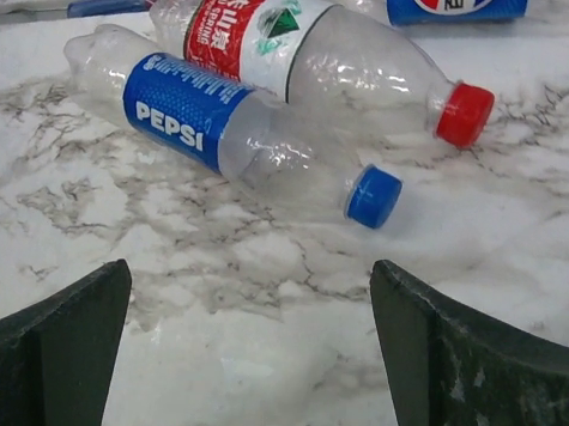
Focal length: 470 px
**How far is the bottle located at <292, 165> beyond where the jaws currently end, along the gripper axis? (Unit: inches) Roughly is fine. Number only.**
4

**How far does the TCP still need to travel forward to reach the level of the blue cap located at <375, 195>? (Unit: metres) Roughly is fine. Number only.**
0.08

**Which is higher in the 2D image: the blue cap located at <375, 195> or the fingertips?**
the blue cap located at <375, 195>

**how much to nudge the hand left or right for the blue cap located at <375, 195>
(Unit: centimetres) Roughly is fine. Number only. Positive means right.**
6

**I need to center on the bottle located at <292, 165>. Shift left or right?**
right

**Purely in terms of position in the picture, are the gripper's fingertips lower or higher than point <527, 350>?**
higher

